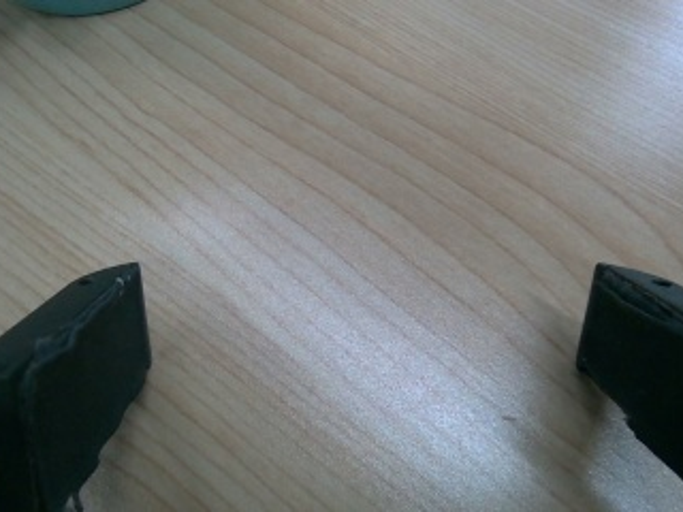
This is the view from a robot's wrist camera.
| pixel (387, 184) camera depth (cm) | 12 |
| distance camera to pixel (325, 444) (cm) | 9 |
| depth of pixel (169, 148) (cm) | 12 |
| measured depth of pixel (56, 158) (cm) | 12 |
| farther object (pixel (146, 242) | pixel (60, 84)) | pixel (60, 84) |
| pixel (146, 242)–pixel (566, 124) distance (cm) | 12 |
